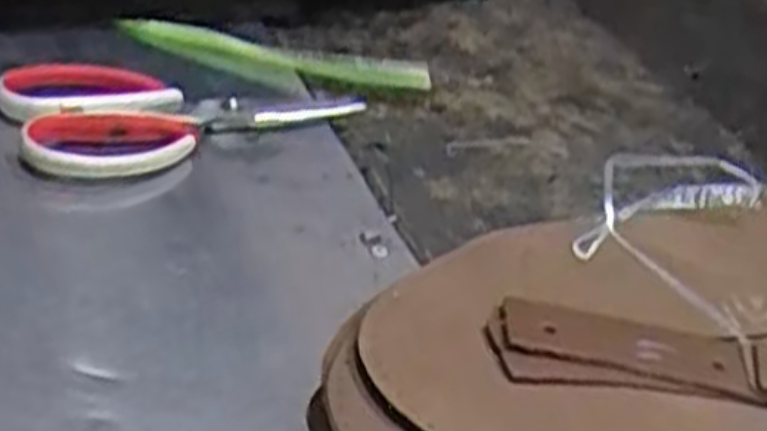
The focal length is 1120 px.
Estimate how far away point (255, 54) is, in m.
0.650
